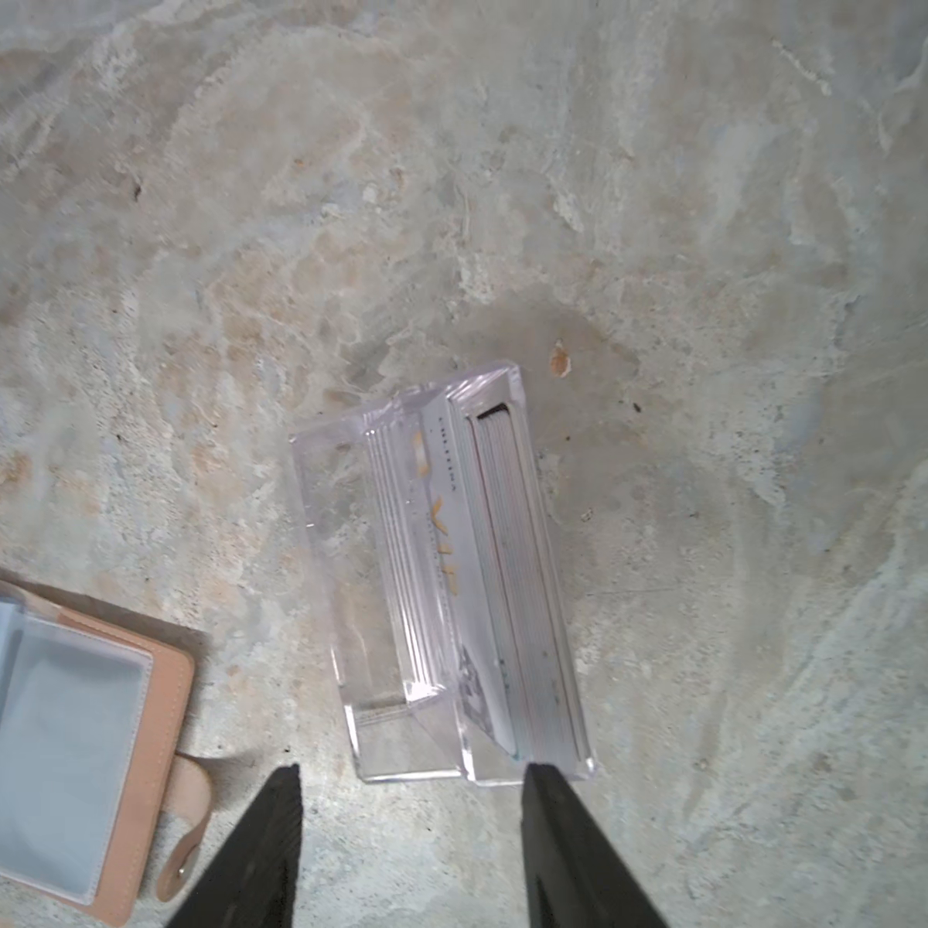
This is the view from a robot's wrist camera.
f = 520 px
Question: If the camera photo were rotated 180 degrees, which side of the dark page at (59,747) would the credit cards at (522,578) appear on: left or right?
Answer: left

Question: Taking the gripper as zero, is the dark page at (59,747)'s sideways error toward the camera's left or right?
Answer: left

